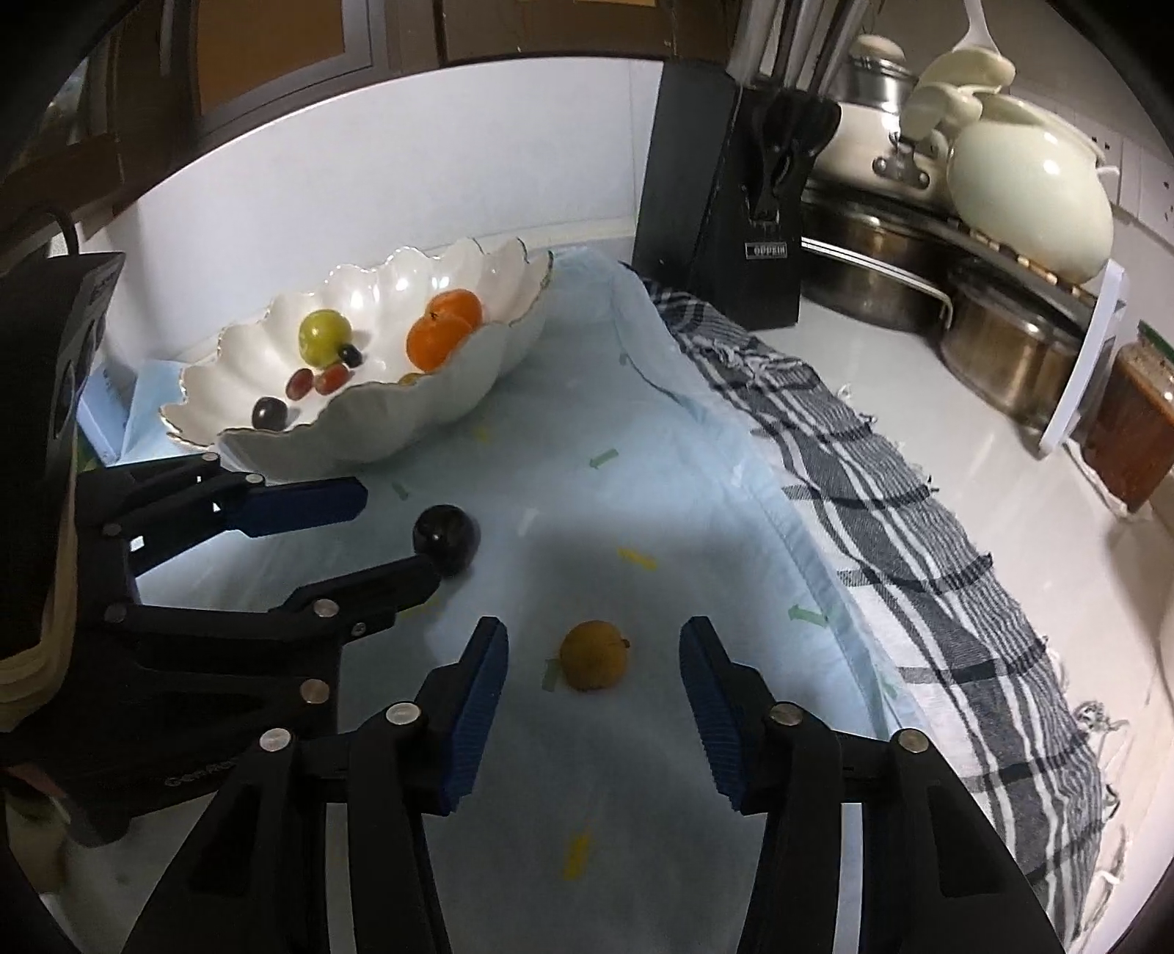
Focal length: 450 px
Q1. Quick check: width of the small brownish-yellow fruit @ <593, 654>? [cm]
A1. about 2.2 cm

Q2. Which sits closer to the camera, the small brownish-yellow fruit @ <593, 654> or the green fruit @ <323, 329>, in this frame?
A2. the small brownish-yellow fruit

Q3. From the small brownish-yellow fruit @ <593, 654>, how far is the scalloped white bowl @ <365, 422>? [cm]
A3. about 13.4 cm

